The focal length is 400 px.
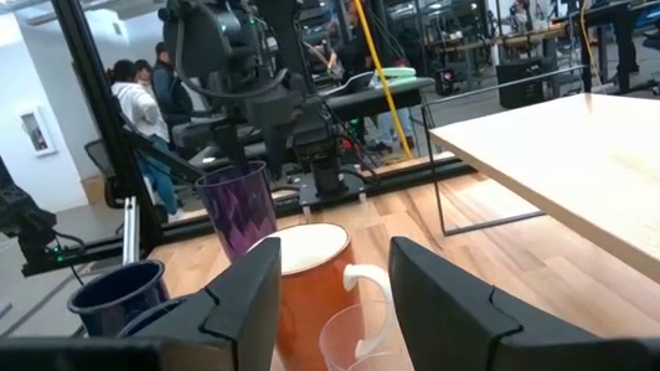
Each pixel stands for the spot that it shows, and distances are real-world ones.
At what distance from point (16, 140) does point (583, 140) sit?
5254 millimetres

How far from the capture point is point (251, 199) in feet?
1.43

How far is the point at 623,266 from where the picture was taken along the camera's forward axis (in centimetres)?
42.0

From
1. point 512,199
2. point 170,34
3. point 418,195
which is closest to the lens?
point 170,34

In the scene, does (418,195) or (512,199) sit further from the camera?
(418,195)

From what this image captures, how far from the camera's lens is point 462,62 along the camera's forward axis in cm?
411.7

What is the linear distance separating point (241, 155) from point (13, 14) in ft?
16.43

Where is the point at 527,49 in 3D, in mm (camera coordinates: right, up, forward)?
(1887, 1308, 3942)

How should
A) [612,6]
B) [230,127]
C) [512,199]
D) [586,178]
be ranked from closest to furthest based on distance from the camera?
[586,178] → [230,127] → [512,199] → [612,6]

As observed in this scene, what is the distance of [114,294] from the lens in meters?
0.45

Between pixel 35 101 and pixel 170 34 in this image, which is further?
pixel 35 101

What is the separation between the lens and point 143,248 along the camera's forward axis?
749mm

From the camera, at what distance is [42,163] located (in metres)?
4.25

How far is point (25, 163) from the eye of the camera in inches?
165.56

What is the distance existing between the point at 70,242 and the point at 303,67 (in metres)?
0.61

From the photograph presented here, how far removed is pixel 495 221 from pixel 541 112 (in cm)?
16.1

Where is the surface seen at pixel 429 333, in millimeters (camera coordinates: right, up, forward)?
(20, -30, 84)

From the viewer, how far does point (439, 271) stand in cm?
8.6

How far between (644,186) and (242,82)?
356mm

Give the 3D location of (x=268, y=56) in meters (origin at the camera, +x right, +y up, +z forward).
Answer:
(-0.073, 0.151, 0.468)

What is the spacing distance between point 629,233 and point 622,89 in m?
4.63

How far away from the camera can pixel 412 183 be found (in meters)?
0.77

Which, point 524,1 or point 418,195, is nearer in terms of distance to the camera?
point 418,195
